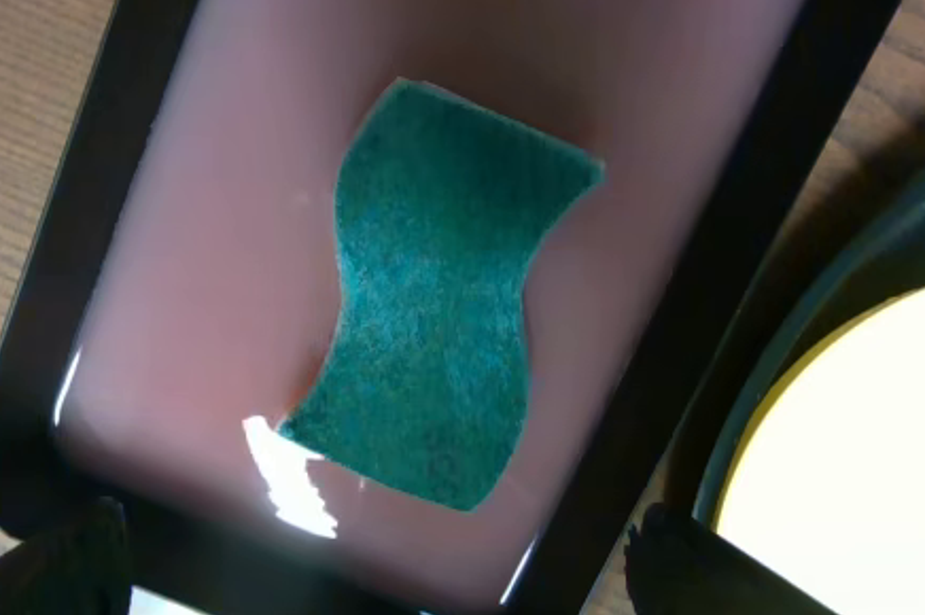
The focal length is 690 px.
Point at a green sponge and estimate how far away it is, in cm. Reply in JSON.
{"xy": [440, 304], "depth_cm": 20.1}
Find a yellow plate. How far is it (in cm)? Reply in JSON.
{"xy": [906, 442], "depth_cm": 22.8}
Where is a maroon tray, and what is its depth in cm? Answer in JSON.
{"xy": [228, 145], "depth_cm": 22.2}
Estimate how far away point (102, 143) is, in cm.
20.0
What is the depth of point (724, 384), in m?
0.231
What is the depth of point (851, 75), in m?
0.182
